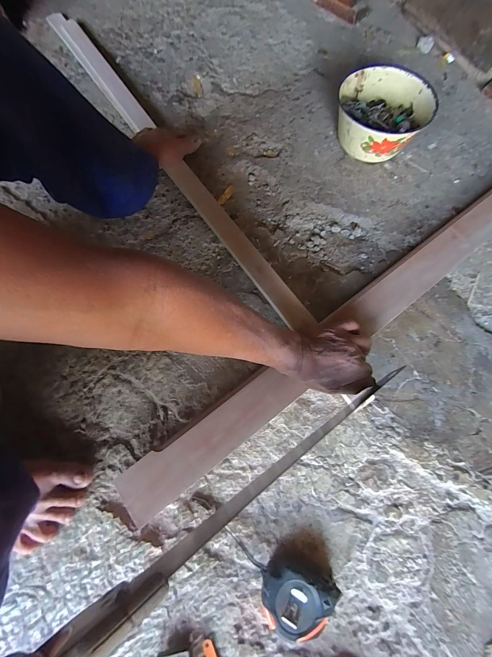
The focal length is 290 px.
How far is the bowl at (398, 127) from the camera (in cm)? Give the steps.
Endpoints: (338, 109), (438, 109)
Actual size ~ 20.3 cm
Size in pixels = 438 - 338 = 100 px
Depth = focal length * actual size / size in pixels = 290 * 20.3 / 100 = 58.9 cm
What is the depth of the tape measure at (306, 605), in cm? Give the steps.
Endpoints: (261, 595), (341, 595)
Actual size ~ 10.0 cm
Size in pixels = 341 - 261 = 80 px
Depth = focal length * actual size / size in pixels = 290 * 10.0 / 80 = 36.2 cm
